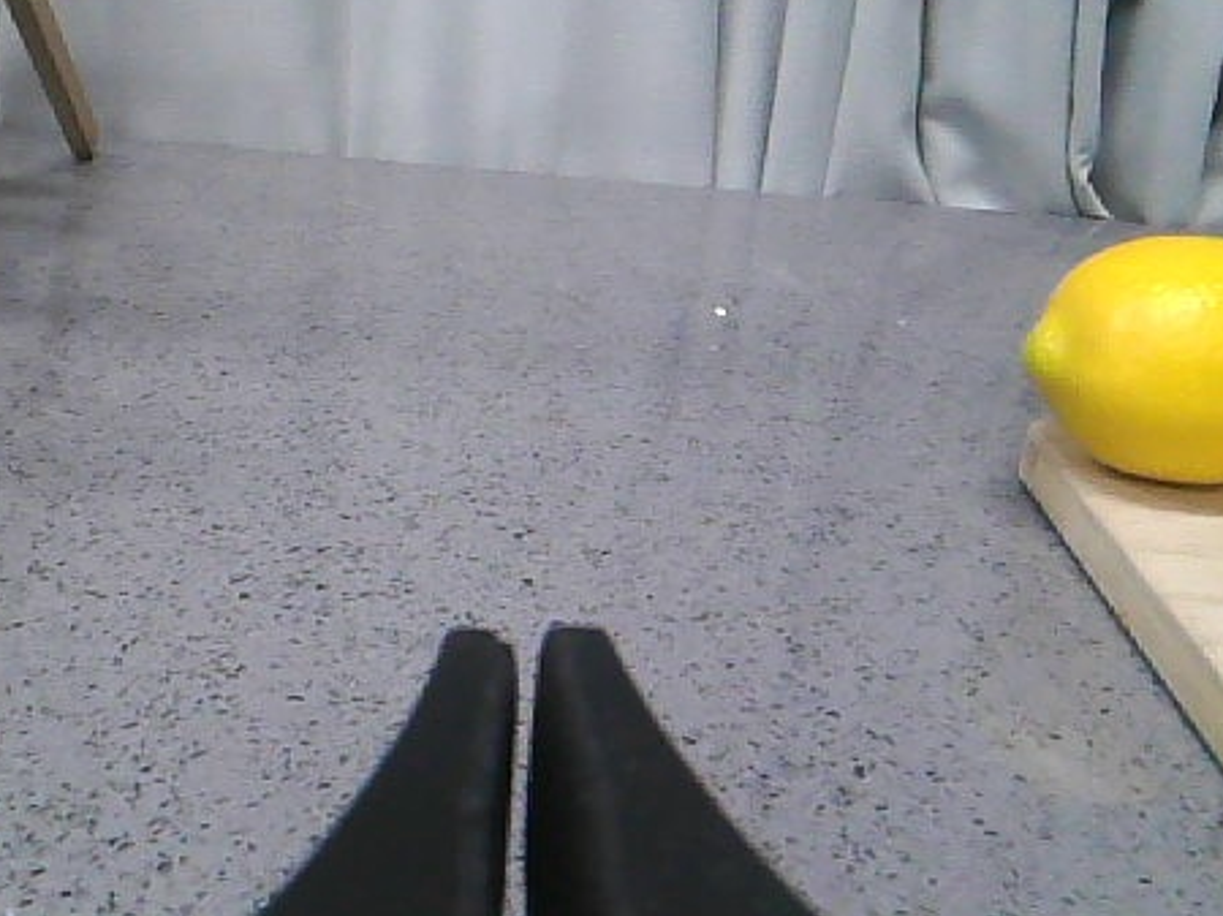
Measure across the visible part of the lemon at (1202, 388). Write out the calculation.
Actual size ≈ 6.4 cm
Endpoints: (1202, 237), (1202, 485)
Size in the image = 485 - 237 = 248 px
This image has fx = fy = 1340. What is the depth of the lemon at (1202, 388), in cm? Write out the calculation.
Depth = focal length × actual size / size in the image = 1340 × 6.4 / 248 = 34.6 cm
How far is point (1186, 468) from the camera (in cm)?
34.0
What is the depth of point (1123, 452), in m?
0.34
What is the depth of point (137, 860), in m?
0.23
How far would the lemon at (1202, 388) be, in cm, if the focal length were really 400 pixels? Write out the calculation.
Depth = focal length × actual size / size in the image = 400 × 6.4 / 248 = 10.3 cm
